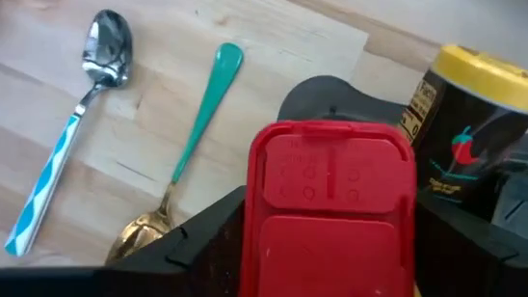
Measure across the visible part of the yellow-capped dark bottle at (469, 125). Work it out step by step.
Actual span ≈ 4.7 cm
Endpoints: (416, 91), (509, 150)
Apparent span = √((509 - 416)² + (150 - 91)²) = 110 px
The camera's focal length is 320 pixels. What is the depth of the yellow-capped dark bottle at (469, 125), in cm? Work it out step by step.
Depth = focal length × actual span / apparent span = 320 × 4.7 / 110 = 13.7 cm
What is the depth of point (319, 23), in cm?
23.5
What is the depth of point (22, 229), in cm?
24.4
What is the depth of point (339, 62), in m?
0.234
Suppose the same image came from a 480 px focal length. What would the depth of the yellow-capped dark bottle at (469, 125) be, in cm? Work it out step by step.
Depth = focal length × actual span / apparent span = 480 × 4.7 / 110 = 20.5 cm
